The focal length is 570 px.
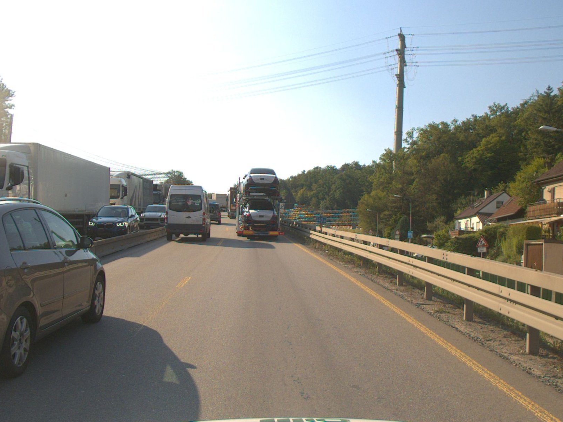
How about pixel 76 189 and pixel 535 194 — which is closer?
pixel 76 189

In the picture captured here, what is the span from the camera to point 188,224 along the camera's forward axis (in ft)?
87.1

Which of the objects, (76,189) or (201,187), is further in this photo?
(76,189)

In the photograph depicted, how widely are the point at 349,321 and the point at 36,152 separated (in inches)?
771

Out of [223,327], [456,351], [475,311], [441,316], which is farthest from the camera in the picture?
[475,311]

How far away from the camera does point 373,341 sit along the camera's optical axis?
6.73 meters

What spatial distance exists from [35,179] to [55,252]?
19.0m

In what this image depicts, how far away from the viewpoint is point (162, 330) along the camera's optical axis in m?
7.24

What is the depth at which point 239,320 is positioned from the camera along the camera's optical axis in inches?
311

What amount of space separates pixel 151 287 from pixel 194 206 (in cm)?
1565

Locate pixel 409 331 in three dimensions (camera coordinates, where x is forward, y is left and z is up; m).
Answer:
(7.32, -1.64, -1.47)

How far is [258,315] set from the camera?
830 centimetres

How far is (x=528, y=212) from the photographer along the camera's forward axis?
1832 inches

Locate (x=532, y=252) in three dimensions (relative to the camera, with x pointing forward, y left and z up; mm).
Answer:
(37727, -16563, -2632)

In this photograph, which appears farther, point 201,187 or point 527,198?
point 527,198

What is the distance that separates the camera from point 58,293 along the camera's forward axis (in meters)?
6.04

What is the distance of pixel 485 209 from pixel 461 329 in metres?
70.7

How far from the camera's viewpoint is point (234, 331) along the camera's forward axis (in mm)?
7123

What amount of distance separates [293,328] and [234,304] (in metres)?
2.05

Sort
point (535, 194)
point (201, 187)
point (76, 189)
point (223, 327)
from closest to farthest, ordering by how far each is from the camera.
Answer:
point (223, 327), point (201, 187), point (76, 189), point (535, 194)

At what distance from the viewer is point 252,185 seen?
1180 inches

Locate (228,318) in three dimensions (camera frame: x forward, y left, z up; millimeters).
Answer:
(8138, 763, -1462)

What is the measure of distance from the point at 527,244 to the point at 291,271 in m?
29.2
